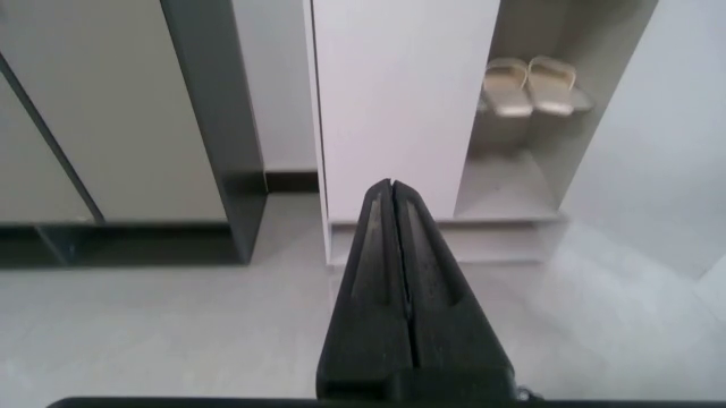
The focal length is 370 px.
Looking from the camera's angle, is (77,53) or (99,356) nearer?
(77,53)

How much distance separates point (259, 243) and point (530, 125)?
684mm

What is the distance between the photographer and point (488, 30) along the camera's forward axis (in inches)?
19.27

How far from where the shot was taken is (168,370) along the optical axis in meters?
0.649

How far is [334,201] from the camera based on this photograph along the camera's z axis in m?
0.674

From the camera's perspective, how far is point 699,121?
1.688ft

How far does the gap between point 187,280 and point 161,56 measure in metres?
0.458

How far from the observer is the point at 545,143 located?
0.805 m

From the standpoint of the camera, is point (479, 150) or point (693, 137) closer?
point (693, 137)

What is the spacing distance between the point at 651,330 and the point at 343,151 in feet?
2.255

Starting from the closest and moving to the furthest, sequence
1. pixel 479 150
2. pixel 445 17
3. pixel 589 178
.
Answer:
pixel 445 17
pixel 589 178
pixel 479 150

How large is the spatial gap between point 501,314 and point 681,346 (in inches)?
13.03

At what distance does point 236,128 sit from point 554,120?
637mm

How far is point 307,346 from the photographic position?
68.4 cm

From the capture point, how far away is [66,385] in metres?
0.630

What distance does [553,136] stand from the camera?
30.30 inches

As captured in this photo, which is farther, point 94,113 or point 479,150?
point 479,150

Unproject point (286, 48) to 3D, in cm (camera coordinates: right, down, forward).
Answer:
(-14.9, -32.2, 75.1)

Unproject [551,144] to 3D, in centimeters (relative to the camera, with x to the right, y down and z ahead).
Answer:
(39.7, -13.3, 77.6)

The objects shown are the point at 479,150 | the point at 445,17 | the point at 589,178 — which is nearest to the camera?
the point at 445,17

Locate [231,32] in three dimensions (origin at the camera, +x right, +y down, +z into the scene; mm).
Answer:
(-239, -327, 694)

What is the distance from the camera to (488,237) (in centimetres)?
81.9

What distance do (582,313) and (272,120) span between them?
769mm
